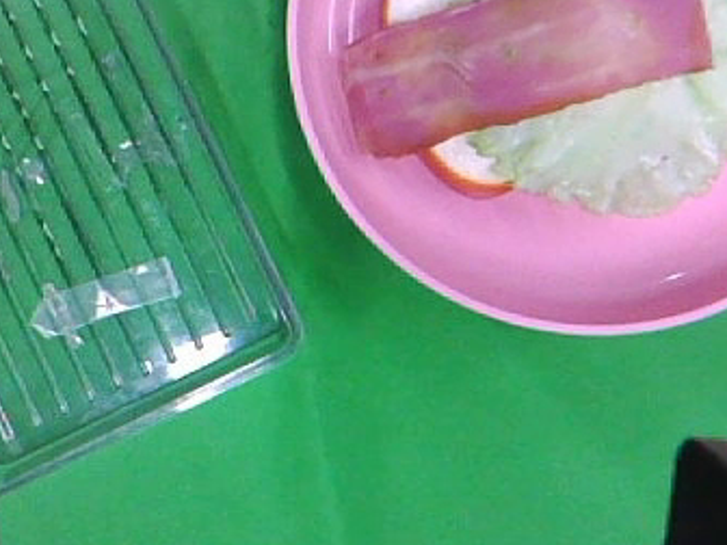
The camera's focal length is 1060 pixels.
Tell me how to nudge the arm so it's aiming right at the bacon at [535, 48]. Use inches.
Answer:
right: 2.9 inches, up: 0.2 inches
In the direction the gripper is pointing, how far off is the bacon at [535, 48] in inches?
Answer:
approximately 10.1 inches
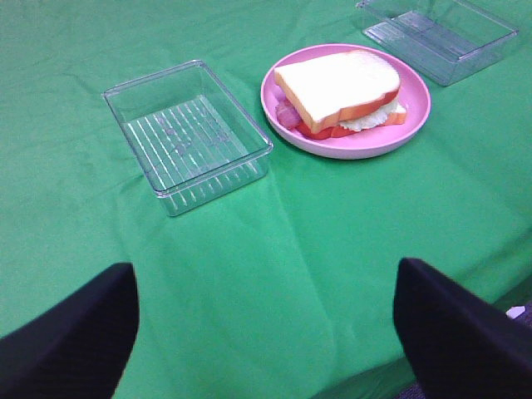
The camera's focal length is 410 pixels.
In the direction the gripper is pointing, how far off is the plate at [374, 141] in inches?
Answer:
approximately 14.9 inches
